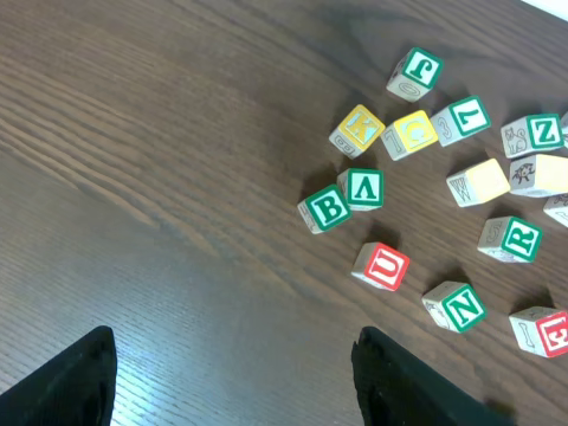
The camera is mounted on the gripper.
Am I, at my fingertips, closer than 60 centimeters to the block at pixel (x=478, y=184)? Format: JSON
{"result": true}
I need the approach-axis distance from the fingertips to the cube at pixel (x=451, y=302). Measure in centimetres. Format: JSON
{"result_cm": 17.3}
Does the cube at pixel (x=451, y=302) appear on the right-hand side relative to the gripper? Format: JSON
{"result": true}
